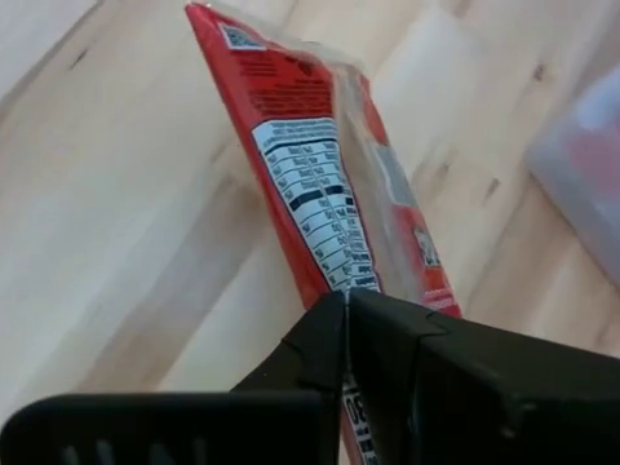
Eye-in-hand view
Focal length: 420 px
**Question:** I'd like to know which is nearer the camera: the bag near (314, 155) or point (574, 295).
**Answer:** the bag near (314, 155)

**Question:** From the bag near (314, 155), how far is point (91, 292)? No need to be exact. Don't use digits.
**Answer:** five inches

**Question:** Is point (412, 342) nearer to the camera than point (221, 48), or the other way round?
**Answer:** point (412, 342)

**Question:** If you measured straight from point (221, 48) to point (389, 185) with a ruler, what would you get? No need to be exact. Don't use digits.
**Answer:** three inches

**Question:** How much more remote from the camera is point (184, 69) than point (389, 185)? No need to be exact. Don't use digits.
**Answer:** three inches

**Question:** How far from the camera would you say point (91, 292) is? No need to be exact. Don't use digits.
**Answer:** seven inches

**Question:** What distance is point (7, 93) from the camera at? No need to be exact. Don't use digits.
**Answer:** eight inches

